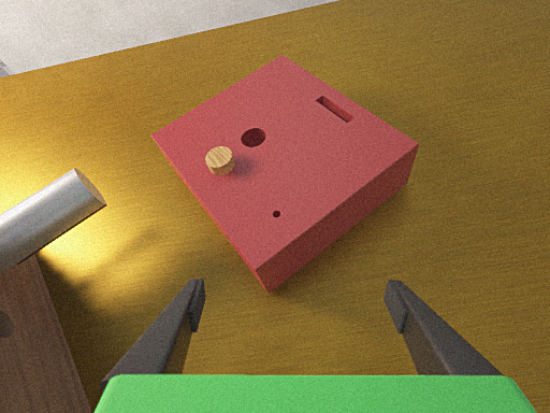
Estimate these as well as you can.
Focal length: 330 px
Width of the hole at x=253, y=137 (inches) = 0.7
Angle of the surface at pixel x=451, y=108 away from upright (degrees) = 90
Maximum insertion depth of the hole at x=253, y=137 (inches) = 0.5
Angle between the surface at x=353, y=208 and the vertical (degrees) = 0
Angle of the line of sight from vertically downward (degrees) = 33
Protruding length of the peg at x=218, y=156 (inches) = 0.3
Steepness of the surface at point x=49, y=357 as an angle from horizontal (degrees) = 90
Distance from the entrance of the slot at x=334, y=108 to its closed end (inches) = 0.3
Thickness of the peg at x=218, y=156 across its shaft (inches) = 0.7
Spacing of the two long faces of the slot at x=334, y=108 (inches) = 0.3
